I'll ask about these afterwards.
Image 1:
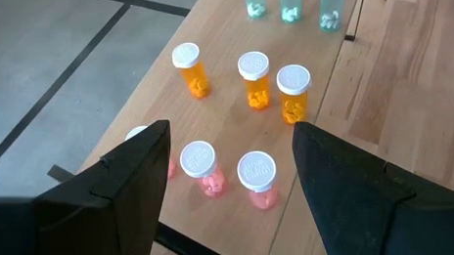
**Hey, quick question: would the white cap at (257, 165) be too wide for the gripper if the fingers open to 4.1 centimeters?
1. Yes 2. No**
2

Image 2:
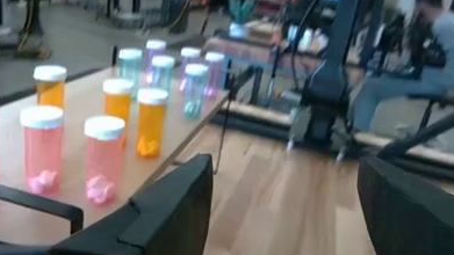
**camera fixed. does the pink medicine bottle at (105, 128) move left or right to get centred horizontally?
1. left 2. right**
2

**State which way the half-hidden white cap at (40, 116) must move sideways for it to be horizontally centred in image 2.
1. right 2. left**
1

